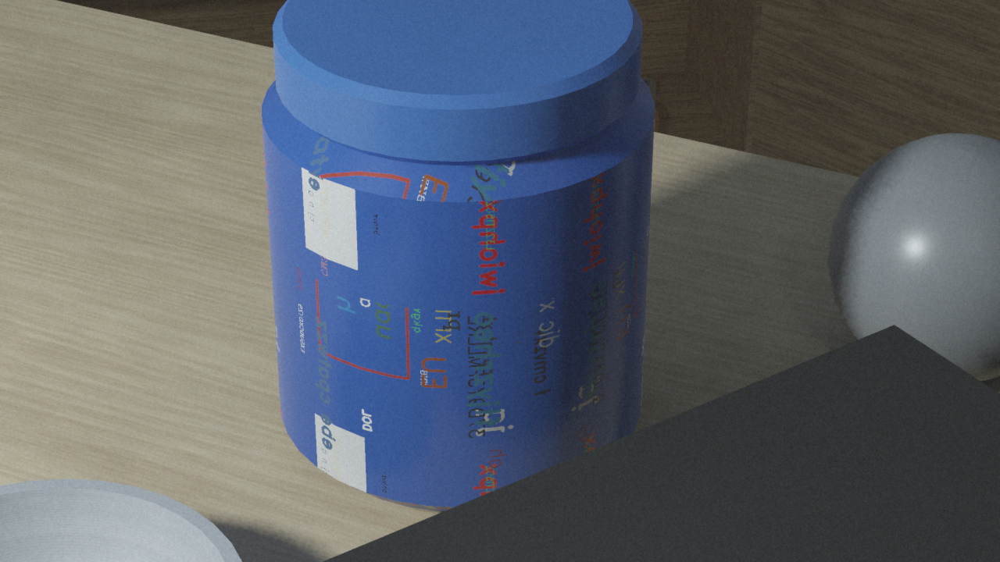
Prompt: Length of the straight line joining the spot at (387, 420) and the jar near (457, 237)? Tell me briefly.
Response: Estimated: 47 mm.

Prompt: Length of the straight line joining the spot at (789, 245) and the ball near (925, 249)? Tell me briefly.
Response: Estimated: 88 mm.

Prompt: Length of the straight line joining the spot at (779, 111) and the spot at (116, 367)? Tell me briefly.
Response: Estimated: 1764 mm.

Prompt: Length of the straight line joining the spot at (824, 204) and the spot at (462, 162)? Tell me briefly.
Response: Estimated: 184 mm.

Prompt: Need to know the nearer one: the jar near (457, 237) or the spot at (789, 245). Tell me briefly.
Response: Should be the jar near (457, 237).

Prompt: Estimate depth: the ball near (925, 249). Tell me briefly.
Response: About 454 mm from the camera.

